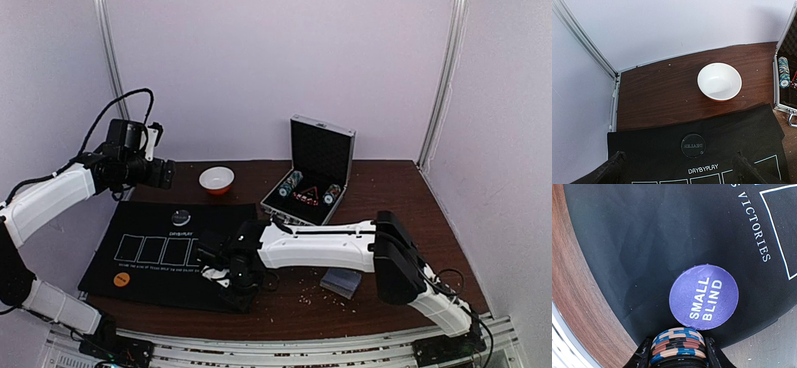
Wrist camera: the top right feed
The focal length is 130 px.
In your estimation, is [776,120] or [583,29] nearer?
[776,120]

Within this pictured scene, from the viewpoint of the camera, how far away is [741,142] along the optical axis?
0.911ft

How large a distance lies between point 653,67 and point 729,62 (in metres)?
0.269

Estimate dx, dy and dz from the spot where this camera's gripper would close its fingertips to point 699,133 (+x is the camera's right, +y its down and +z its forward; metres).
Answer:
(0.052, 0.043, 0.219)

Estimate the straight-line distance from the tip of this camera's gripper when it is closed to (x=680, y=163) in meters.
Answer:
0.224

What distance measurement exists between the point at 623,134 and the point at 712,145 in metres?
0.247

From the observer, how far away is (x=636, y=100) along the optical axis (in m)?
0.404

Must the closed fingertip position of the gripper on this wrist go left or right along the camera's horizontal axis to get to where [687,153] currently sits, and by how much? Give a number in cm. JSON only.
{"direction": "right", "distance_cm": 2.2}

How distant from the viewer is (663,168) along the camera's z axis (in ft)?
0.941

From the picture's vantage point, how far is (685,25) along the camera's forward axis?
37.5 cm

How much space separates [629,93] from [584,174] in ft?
0.976

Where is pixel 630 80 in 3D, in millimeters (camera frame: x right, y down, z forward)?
(-179, -57, 453)

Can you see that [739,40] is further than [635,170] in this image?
Yes

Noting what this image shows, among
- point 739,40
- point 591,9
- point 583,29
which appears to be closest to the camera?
point 591,9

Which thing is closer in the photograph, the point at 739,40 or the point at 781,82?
the point at 781,82

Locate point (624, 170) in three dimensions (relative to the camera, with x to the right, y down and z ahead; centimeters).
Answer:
(-4.5, 6.3, 9.0)

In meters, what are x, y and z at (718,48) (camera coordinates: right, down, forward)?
(0.153, -0.181, 0.453)

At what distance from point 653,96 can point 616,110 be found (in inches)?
5.61

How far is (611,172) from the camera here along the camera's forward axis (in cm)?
7.0

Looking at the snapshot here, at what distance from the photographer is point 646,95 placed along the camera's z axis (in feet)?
1.327

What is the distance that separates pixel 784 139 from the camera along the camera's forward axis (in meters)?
0.257

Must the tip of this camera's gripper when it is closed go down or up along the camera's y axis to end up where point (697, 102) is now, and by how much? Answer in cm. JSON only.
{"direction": "up", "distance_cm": 3.4}

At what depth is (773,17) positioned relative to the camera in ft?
1.093

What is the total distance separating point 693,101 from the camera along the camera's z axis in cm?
36.5

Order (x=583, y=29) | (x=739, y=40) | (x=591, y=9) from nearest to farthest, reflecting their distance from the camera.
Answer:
(x=591, y=9) < (x=583, y=29) < (x=739, y=40)

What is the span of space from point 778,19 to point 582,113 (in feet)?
2.492
